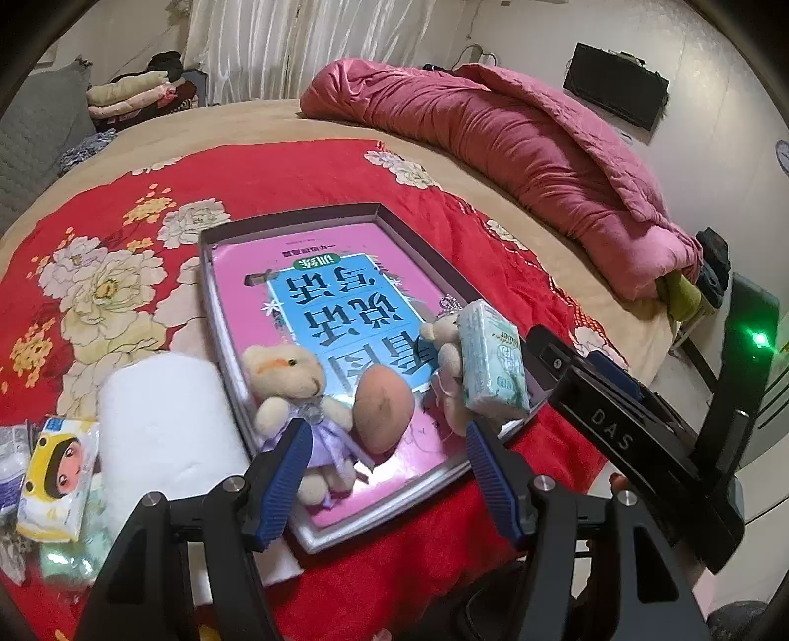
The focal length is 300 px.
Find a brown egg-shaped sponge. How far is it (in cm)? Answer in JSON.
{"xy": [382, 409], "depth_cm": 17.3}
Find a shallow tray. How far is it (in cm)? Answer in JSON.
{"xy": [419, 249], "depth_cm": 32.3}
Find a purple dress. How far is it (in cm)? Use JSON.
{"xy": [327, 445], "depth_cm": 15.5}
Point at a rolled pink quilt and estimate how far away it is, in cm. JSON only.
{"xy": [518, 148], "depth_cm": 52.7}
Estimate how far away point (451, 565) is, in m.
0.143
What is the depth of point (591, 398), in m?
0.101
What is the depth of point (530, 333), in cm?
16.9
